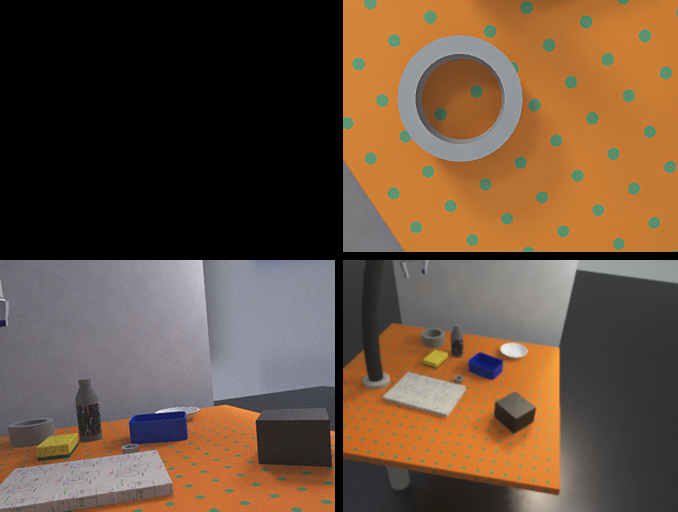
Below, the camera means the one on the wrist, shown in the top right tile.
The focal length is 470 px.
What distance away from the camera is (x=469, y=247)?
456 millimetres

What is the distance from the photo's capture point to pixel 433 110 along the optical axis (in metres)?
0.446

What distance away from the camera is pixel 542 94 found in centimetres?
45.2

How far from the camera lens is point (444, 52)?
0.397 metres

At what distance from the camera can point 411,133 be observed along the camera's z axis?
398mm

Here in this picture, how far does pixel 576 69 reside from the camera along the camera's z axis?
17.85 inches

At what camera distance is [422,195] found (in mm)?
450
